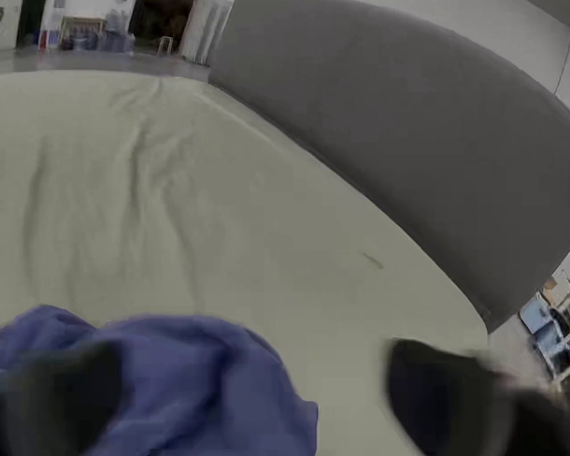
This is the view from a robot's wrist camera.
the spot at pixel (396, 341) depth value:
321 millimetres
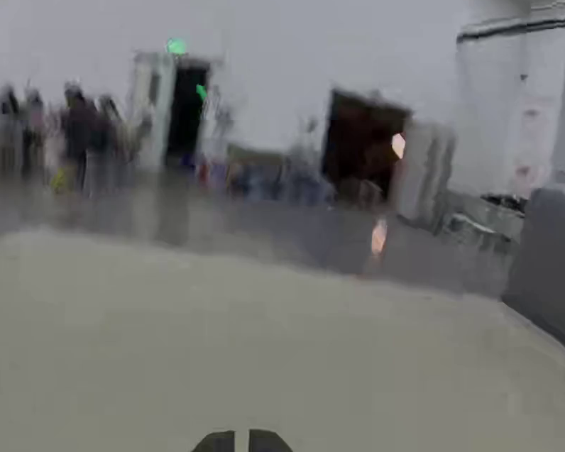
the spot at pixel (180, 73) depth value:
6571 millimetres
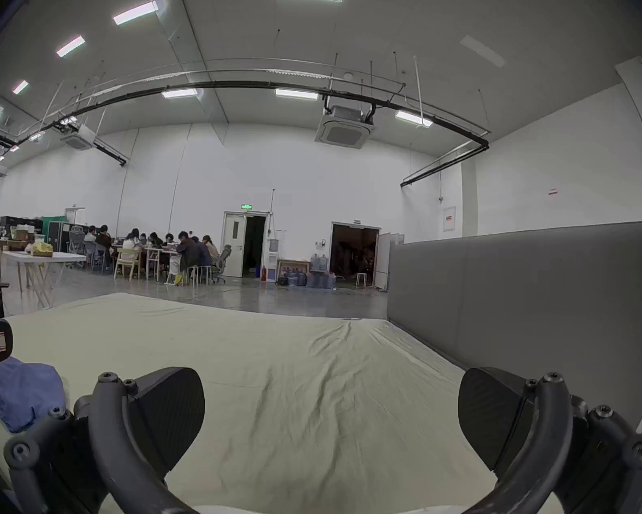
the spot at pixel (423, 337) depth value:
990 millimetres
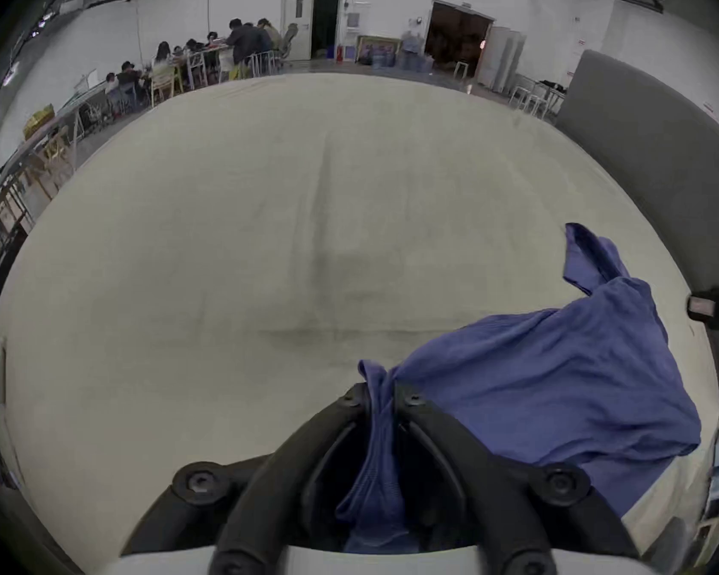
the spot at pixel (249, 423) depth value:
140 millimetres
